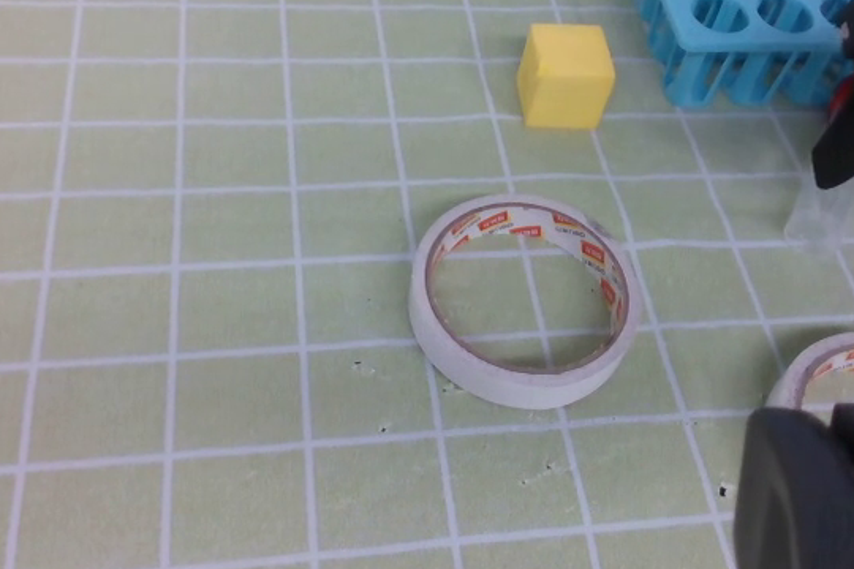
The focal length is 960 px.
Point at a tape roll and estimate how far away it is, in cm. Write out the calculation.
Location: (505, 384)
Opposite edges: (413, 269), (633, 334)
Apparent span = √((633 - 413)² + (334 - 269)²) = 229 px
True span ≈ 9.2 cm
Distance = focal length · true span / apparent span = 960 · 9.2 / 229 = 38.6 cm
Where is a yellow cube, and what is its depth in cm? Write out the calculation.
Location: (565, 73)
Opposite edges: (564, 126), (568, 25)
Apparent span = √((568 - 564)² + (126 - 25)²) = 101 px
True span ≈ 4.9 cm
Distance = focal length · true span / apparent span = 960 · 4.9 / 101 = 46.6 cm
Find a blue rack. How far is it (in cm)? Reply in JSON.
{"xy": [740, 16], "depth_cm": 47.4}
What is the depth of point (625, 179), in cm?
46.2
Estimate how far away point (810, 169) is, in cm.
48.3
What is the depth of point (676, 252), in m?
0.438
